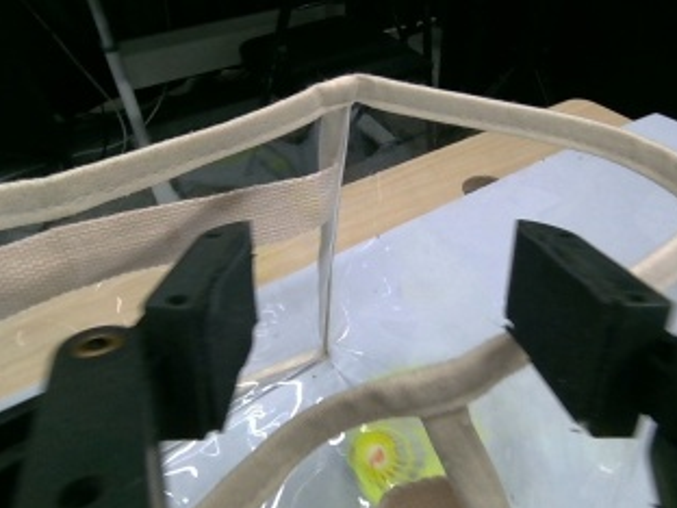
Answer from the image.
1. What's the straight distance from the surface at (137,33) over to the surface at (46,205), in cm? Just the number.
147.5
2. distance from camera to the surface at (137,33), in cm? Just the number.
136.2
3. Can you tell how far the surface at (116,224) is from the camera, in cm? Just the number.
17.4
4. Kindly provide the distance between the surface at (116,224) and the surface at (77,137). Give it in cm. Just the number.
176.3
